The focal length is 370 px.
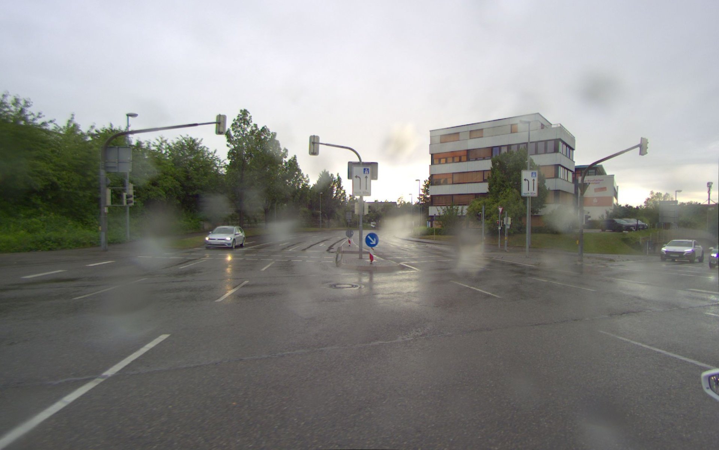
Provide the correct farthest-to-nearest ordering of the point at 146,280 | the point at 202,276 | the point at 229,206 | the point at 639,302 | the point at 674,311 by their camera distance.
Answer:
the point at 229,206, the point at 202,276, the point at 146,280, the point at 639,302, the point at 674,311

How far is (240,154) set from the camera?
118ft

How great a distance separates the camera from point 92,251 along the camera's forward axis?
16.7 metres

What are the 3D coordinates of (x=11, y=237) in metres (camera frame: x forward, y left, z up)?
(16.65, 15.84, -0.41)

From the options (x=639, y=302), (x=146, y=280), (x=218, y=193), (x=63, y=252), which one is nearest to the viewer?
(x=639, y=302)

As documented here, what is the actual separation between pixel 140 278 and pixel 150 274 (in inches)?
31.1

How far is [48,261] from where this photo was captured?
13.4 m

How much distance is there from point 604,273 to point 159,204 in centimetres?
3583

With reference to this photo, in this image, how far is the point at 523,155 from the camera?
44245 mm

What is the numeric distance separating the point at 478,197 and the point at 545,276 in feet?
118

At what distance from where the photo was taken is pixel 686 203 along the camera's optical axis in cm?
7870

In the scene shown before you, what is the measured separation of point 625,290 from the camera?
33.1 feet

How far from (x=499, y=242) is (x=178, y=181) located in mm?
34265

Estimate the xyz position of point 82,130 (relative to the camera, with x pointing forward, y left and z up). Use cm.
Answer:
(2896, 2194, 736)

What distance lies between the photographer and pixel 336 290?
14964 mm

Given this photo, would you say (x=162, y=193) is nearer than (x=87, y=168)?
No

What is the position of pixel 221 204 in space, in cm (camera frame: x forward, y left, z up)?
(4459, 1703, 274)

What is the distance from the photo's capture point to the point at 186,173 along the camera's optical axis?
3790 centimetres

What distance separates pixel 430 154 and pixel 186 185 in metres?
36.7

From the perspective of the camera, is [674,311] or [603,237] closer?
[674,311]

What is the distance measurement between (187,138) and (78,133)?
12.5m

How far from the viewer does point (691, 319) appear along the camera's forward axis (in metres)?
6.54

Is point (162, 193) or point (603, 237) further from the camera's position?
point (603, 237)
